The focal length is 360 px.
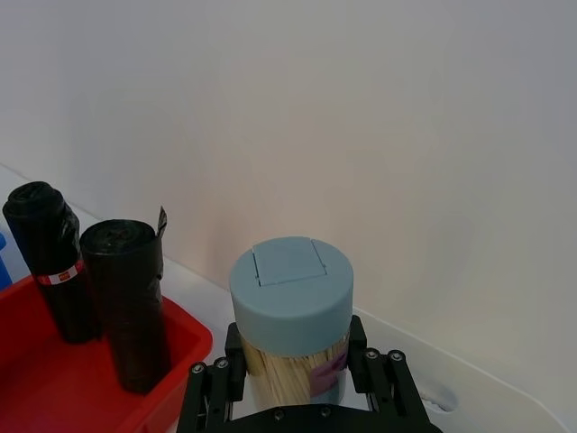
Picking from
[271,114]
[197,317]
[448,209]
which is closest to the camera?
[448,209]

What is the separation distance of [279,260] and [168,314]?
196mm

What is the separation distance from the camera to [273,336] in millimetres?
122

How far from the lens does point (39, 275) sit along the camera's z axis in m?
0.28

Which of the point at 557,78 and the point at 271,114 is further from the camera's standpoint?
the point at 271,114

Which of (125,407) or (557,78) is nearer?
(557,78)

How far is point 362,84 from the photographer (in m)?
0.23

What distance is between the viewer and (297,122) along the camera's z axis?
26.9 cm

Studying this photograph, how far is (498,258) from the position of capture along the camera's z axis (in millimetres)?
243

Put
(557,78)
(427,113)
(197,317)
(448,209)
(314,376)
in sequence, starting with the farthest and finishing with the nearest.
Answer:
(197,317) > (448,209) > (427,113) > (557,78) > (314,376)

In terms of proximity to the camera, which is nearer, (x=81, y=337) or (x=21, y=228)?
(x=21, y=228)

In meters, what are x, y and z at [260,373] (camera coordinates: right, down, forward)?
(-0.010, 0.060, 0.136)

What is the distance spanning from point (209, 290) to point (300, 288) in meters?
0.31

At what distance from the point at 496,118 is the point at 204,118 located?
22.5 centimetres

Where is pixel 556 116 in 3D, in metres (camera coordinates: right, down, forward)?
(0.145, -0.054, 0.188)

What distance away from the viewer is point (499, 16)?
18.0 cm

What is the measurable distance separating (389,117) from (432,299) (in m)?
0.15

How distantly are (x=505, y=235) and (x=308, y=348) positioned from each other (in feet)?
0.58

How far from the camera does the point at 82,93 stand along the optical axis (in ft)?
1.25

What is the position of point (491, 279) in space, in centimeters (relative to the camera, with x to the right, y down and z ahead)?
(14.7, 4.5, 25.3)

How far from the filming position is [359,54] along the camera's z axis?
22.3 cm

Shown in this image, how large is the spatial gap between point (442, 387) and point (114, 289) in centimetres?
24.7

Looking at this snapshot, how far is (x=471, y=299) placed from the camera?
0.885 ft
